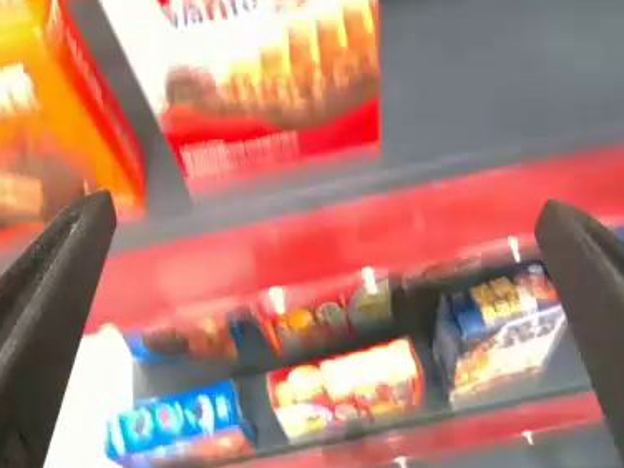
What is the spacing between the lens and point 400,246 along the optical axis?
26.4 centimetres

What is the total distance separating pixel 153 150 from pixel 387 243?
0.127 meters

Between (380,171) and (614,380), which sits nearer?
(614,380)

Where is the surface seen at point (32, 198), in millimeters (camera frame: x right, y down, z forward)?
(-128, -16, 241)

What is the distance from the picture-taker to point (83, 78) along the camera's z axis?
217 mm

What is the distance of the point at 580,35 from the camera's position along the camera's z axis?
29.1cm

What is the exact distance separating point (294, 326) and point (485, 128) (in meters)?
0.385

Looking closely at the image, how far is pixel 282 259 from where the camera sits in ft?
0.856

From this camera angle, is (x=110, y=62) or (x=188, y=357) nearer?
(x=110, y=62)

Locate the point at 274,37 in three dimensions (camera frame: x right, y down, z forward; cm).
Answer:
(-1.4, -7.4, 20.5)

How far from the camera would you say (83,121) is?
217 millimetres

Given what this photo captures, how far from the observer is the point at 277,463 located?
568 mm

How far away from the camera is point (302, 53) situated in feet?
0.701

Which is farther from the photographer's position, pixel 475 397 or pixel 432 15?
pixel 475 397

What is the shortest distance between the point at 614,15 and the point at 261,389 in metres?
0.471

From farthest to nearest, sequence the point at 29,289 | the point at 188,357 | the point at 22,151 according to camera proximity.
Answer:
the point at 188,357
the point at 22,151
the point at 29,289

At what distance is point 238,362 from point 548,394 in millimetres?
337

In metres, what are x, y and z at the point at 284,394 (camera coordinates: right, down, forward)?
(-0.026, 0.155, 0.523)

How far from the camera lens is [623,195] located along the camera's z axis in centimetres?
26.2

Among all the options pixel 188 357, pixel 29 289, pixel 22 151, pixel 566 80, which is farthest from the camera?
pixel 188 357

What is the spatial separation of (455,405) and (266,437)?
0.658 feet

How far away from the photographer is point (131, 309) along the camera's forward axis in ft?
0.871

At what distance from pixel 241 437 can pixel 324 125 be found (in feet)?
1.246
